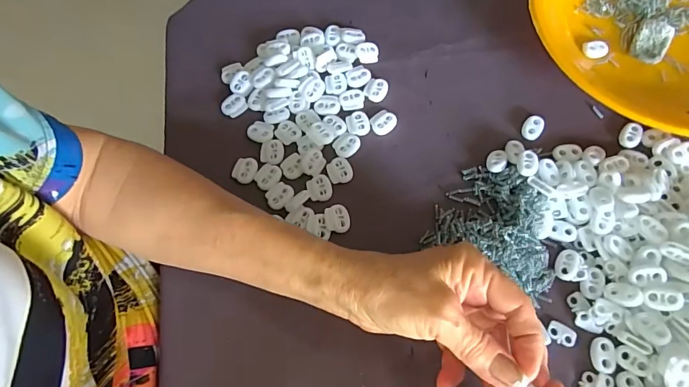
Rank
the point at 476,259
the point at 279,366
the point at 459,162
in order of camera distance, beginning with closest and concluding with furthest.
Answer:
the point at 476,259 → the point at 279,366 → the point at 459,162

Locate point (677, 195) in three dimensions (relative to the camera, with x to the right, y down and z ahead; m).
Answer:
(0.248, 0.001, 0.295)

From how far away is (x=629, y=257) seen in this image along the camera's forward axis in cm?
28.1

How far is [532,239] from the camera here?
29.2 cm

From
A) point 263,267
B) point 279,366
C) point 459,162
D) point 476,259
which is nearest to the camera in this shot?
point 476,259

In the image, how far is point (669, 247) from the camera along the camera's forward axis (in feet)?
0.870

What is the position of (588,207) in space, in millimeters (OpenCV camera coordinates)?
(180, 10, 296)

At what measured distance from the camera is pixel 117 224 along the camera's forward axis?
29.2cm

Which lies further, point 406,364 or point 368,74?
point 368,74

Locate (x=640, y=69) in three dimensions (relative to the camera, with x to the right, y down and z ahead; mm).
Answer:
(257, -108, 345)

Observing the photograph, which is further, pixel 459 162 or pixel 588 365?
pixel 459 162

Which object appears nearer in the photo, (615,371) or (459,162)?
(615,371)

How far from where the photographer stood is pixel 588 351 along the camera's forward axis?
0.896 feet

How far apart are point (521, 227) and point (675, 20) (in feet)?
0.856

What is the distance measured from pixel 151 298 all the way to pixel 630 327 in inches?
13.38

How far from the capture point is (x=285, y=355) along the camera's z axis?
0.976ft

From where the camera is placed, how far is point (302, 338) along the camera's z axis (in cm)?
29.8

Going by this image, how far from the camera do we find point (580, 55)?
35.1 centimetres

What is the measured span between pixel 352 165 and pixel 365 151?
0.016 metres

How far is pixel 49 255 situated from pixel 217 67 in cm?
20.5

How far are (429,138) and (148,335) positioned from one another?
0.262m

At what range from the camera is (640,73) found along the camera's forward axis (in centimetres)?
34.4
